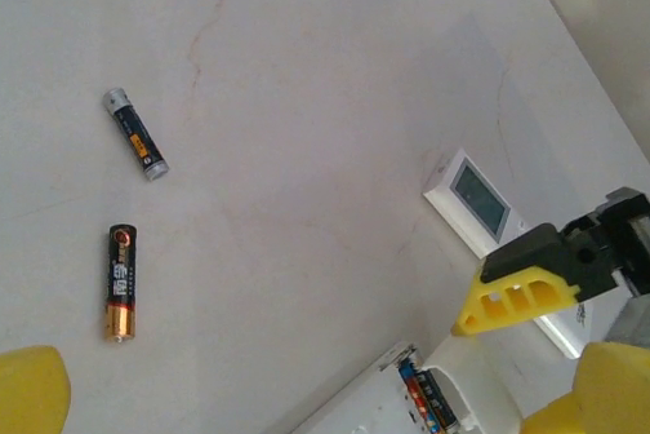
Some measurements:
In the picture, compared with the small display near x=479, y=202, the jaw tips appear lower.
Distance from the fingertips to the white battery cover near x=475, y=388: 150 mm.
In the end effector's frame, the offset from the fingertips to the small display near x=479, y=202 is 106 mm right, 83 mm down and 224 mm forward.
